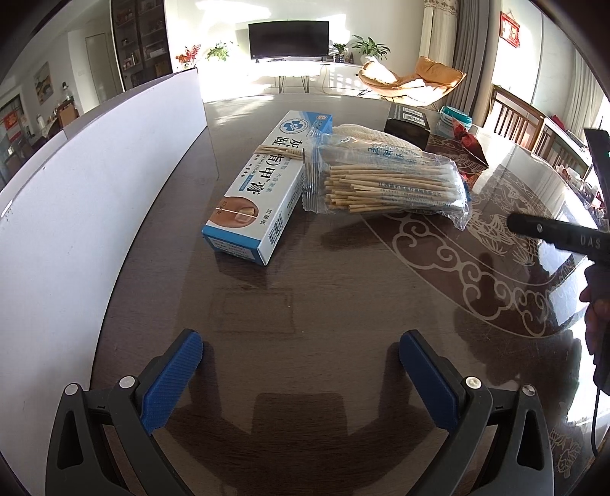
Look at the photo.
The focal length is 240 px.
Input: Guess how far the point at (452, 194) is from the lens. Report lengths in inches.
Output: It's 6.0 in away.
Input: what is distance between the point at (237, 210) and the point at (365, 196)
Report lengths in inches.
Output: Close to 3.2 in.
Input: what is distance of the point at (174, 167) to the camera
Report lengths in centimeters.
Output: The camera is 21.9 cm from the point at (174, 167).
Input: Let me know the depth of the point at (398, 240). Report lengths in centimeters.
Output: 15.5 cm or so.
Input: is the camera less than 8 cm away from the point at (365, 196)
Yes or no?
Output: No.
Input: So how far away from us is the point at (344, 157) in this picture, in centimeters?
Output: It's about 14.4 cm away.
